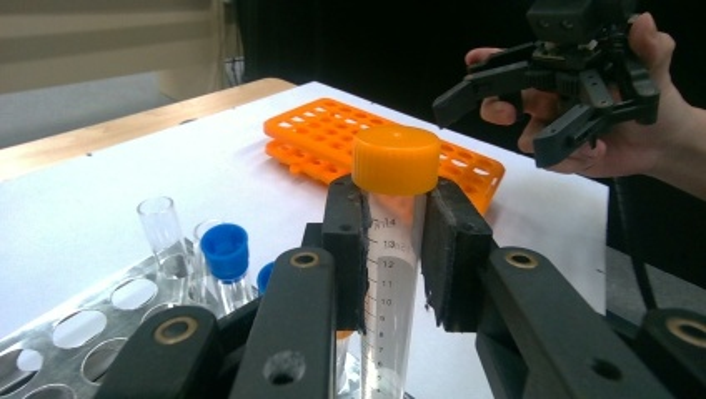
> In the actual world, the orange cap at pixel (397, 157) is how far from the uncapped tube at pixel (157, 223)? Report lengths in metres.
0.128 m
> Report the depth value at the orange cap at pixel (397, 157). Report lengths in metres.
0.083 m
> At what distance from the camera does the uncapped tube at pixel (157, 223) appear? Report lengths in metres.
0.162 m
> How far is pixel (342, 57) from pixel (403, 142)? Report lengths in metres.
1.327 m
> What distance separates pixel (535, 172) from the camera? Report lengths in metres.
0.488 m
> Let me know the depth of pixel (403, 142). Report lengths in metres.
0.086 m
